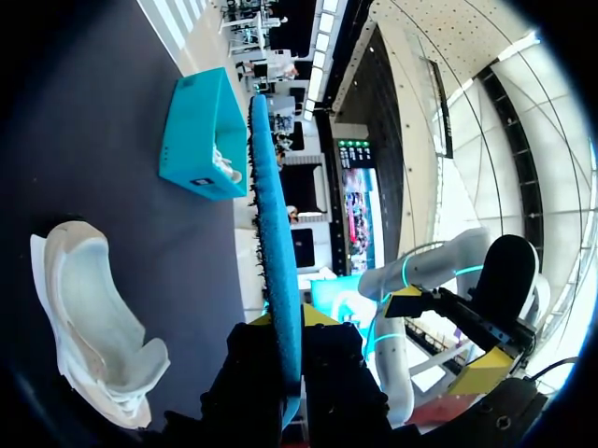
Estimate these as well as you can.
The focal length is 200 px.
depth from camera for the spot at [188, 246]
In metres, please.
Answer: 0.487
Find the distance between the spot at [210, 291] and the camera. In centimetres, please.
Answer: 60.3
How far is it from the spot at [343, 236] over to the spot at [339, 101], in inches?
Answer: 225.6
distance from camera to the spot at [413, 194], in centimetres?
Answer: 481.7
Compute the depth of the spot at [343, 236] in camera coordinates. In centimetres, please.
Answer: 718.1
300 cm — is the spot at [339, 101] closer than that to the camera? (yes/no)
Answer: No
